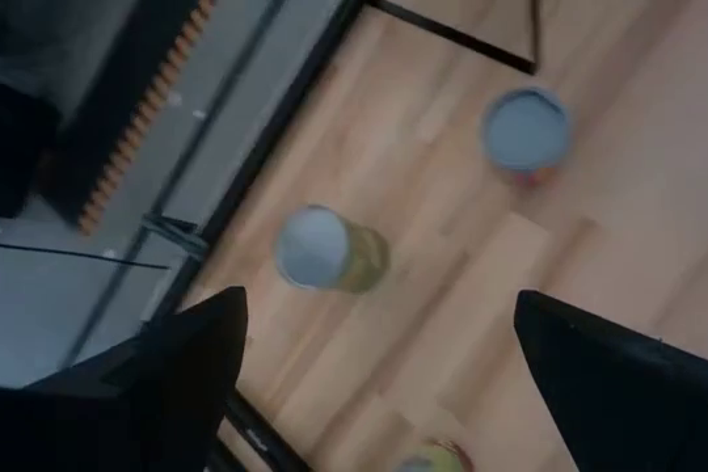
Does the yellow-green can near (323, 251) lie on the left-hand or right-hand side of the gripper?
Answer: My answer: left.
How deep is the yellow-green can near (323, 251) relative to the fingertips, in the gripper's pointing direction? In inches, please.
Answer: Approx. 8.3 inches.
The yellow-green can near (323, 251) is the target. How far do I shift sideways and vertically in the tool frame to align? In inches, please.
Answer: You'd move 1.3 inches to the left and 2.6 inches down.
